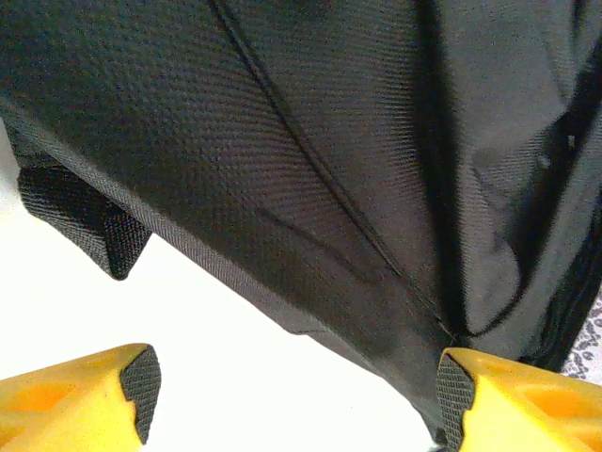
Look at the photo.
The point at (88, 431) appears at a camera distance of 7 cm.
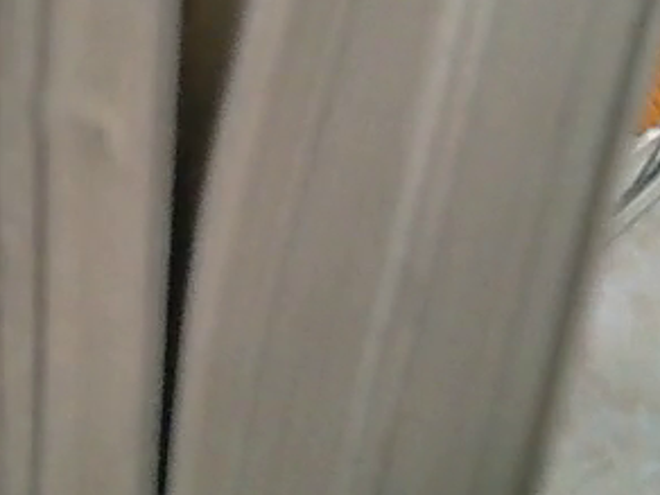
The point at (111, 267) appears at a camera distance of 5 cm.
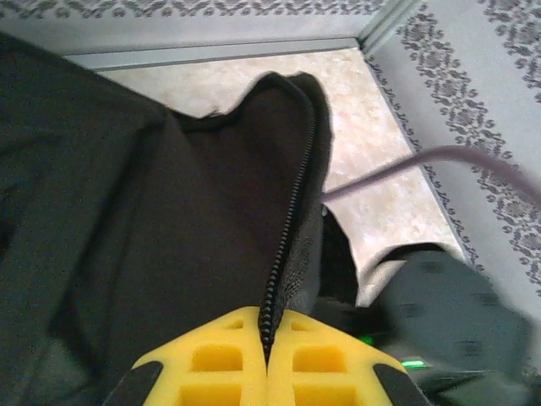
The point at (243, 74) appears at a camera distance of 49 cm.
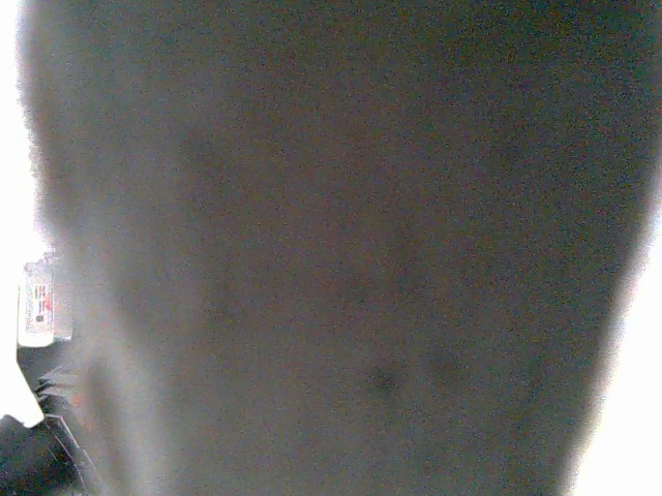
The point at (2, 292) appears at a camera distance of 20 cm.
